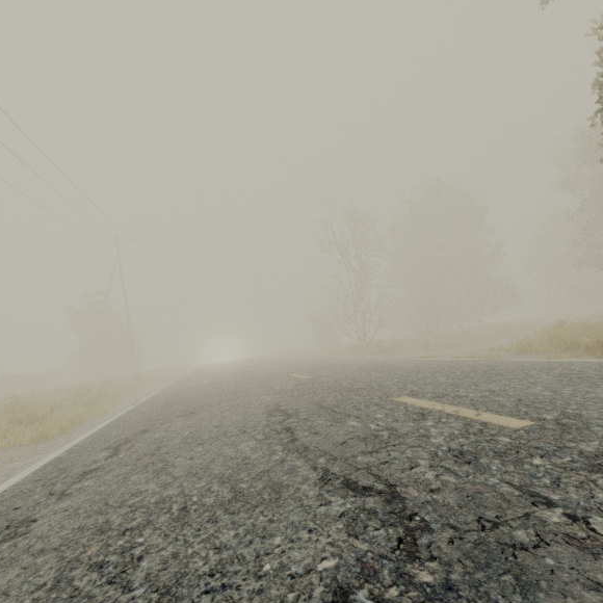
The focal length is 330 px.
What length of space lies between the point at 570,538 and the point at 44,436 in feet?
22.8

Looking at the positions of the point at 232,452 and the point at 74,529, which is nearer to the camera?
the point at 74,529

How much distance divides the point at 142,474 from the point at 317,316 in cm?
3076

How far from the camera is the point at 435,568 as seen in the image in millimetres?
987

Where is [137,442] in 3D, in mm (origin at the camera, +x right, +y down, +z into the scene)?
(-1705, 1472, 3458)

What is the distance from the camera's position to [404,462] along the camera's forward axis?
1.81 m

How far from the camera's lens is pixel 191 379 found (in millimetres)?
12785

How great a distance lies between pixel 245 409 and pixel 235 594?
3315 millimetres

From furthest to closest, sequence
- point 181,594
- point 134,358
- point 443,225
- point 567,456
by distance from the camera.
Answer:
point 443,225
point 134,358
point 567,456
point 181,594

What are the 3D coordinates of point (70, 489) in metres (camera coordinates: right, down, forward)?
(-1.63, 1.33, 2.34)

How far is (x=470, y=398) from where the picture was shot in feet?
9.99

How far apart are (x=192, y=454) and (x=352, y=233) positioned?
21.9 m

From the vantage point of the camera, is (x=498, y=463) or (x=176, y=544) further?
(x=498, y=463)

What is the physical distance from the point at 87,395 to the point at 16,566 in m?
9.63

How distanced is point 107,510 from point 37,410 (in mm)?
7754

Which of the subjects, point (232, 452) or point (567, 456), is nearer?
point (567, 456)

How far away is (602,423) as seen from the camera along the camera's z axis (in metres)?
1.95

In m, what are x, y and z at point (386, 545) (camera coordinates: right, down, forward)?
(0.29, 0.84, 1.13)

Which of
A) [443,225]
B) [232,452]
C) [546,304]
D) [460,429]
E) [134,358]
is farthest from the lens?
[546,304]

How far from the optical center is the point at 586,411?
2227 mm

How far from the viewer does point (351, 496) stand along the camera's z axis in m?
1.51

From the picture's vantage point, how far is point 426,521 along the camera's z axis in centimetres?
123

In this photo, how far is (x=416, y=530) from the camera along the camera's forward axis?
1183 mm
